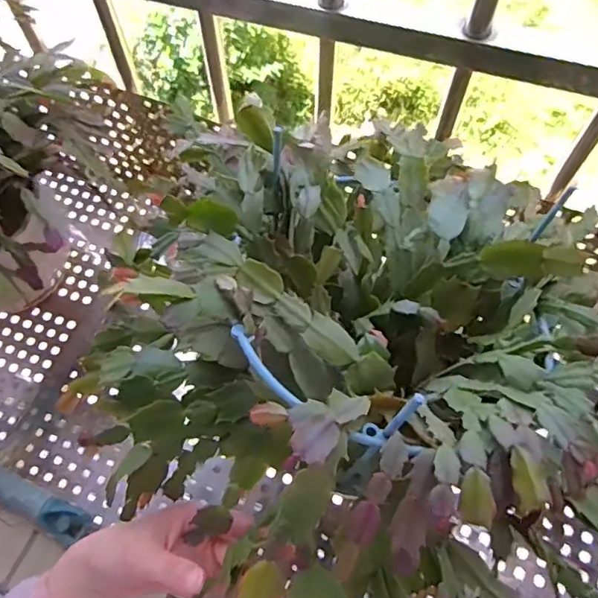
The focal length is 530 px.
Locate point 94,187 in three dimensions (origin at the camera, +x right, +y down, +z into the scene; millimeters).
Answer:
(-220, -120, 564)

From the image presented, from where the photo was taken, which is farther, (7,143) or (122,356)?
(7,143)

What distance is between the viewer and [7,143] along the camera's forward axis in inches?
19.67

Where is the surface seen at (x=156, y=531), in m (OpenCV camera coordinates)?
(-0.102, 0.166, 0.374)

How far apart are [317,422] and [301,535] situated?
0.058m

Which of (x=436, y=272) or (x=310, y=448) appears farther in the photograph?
(x=436, y=272)

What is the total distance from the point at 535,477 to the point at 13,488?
0.483 metres

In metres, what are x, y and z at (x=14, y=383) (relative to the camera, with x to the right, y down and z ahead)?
(-0.331, 0.098, 0.604)

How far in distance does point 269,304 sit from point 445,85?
0.273m

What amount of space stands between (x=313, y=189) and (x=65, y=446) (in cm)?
41.2

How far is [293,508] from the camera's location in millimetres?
262

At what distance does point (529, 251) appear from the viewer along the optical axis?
1.082 ft

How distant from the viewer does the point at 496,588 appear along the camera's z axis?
33.2 centimetres

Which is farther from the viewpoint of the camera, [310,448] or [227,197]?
[227,197]

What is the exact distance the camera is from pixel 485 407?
290mm

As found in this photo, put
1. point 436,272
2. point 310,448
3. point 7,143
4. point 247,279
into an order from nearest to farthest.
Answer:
1. point 310,448
2. point 247,279
3. point 436,272
4. point 7,143

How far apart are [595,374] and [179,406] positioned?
9.82 inches

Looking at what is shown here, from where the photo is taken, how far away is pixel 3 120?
432 millimetres

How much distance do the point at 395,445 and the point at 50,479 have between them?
43.4 cm

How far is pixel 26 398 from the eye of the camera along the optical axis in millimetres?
597

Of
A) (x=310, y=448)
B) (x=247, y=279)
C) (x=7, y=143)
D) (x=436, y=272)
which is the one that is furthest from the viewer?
(x=7, y=143)

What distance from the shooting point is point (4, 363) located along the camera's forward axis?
615 mm

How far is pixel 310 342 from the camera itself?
31.6cm
